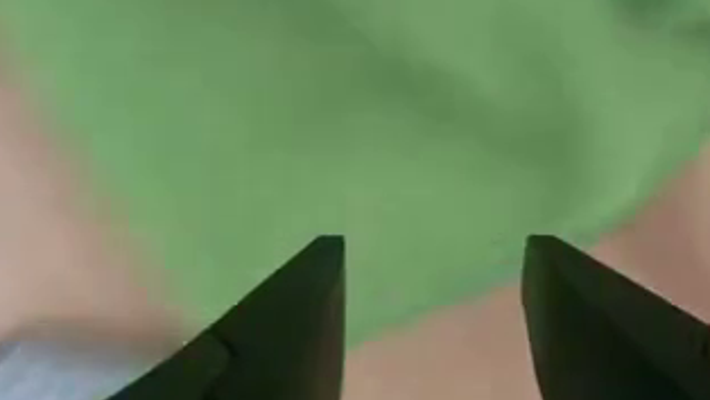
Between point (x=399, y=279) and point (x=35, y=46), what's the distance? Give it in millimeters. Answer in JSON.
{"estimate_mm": 120}
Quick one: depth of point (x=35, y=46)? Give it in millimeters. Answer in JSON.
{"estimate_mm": 198}
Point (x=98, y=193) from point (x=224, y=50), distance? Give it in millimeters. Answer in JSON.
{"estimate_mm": 56}
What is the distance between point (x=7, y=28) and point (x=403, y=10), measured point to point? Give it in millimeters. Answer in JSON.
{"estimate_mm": 107}
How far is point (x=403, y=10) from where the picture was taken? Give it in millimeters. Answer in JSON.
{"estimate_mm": 188}
